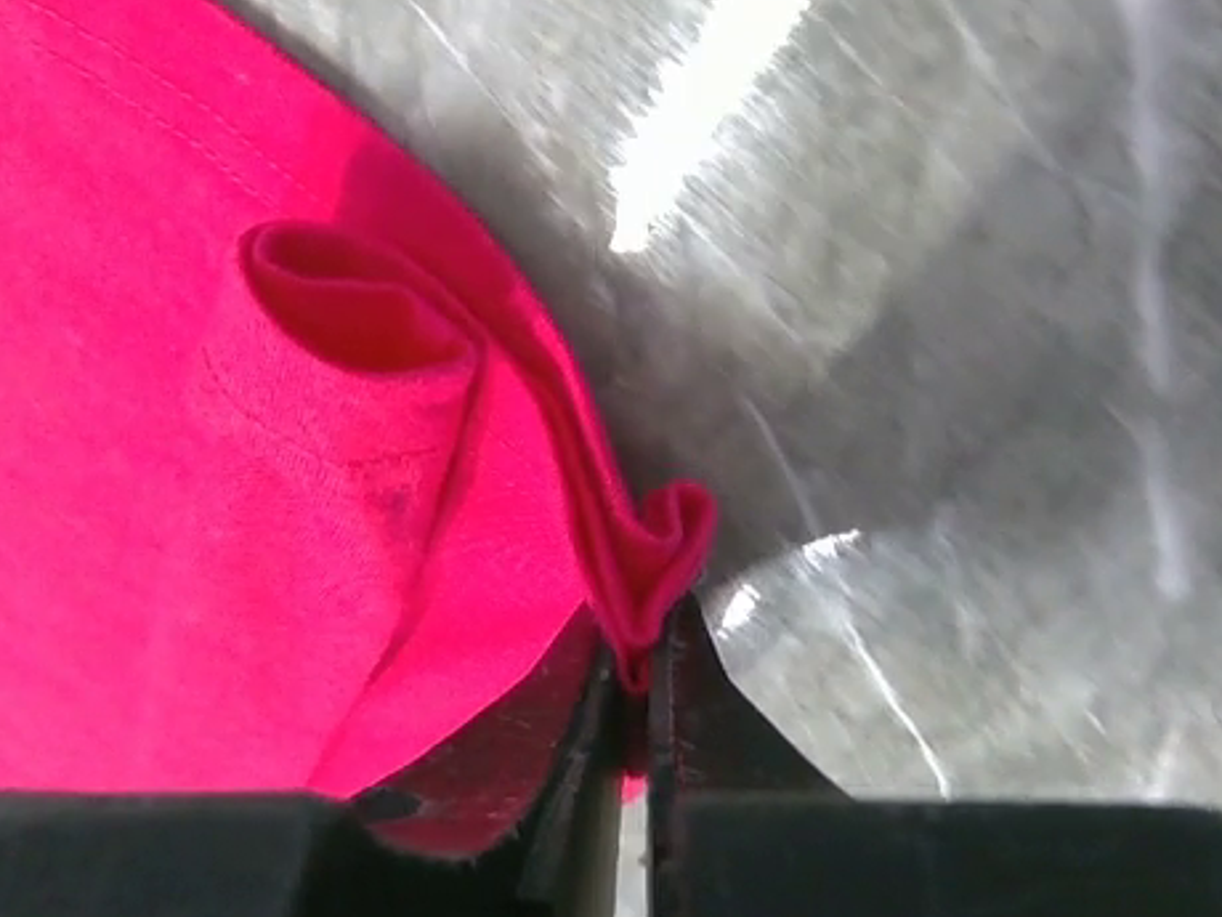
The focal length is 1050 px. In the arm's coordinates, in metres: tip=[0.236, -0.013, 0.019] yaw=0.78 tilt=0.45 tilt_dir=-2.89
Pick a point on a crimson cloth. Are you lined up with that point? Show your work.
Crimson cloth: at (213, 487)
Where the gripper would land: (671, 570)
Offset right in the picture ≈ -0.086 m
Offset up in the picture ≈ -0.007 m (measured in the arm's xy plane; from this camera angle, the point appears above the landing spot)
Picture right, in the arm's axes = (cos(yaw), sin(yaw)) = (cos(0.78), sin(0.78)) = (0.711, 0.703)
Picture up, in the arm's axes = (-sin(yaw), cos(yaw)) = (-0.703, 0.711)
Move = offset right × picture right + offset up × picture up = -0.086 × (0.711, 0.703) + (-0.007) × (-0.703, 0.711) = (-0.056, -0.065) m
Goal = tip + move = (0.236, -0.013) + (-0.056, -0.065) = (0.180, -0.078) m
Length of the move = √((-0.056)² + (-0.065)²) = 0.086 m
Lined up (within 0.02 m)? 0.086 ≥ 0.02, so no
